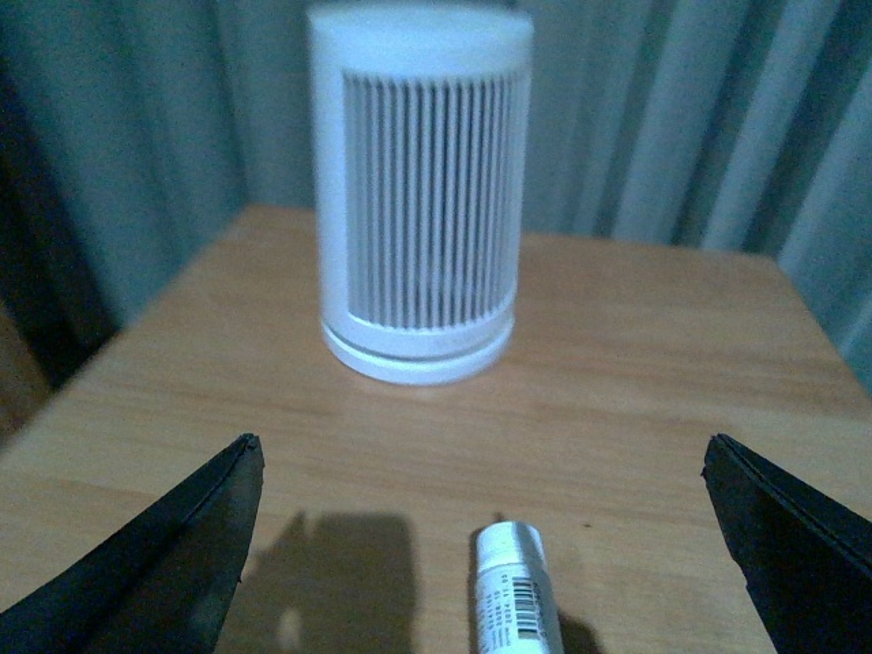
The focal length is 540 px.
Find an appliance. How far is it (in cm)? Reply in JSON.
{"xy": [417, 203], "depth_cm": 25.9}
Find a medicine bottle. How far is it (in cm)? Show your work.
Pixel: (511, 592)
Opposite edges: (473, 590), (551, 586)
Size in the image = sqrt((551 - 473)^2 + (590 - 586)^2) = 78 px
True size: about 2.9 cm
Depth = focal length * true size / size in the image = 540 * 2.9 / 78 = 20.1 cm
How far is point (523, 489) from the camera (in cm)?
25.7
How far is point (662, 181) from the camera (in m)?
0.55
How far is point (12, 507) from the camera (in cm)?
24.0
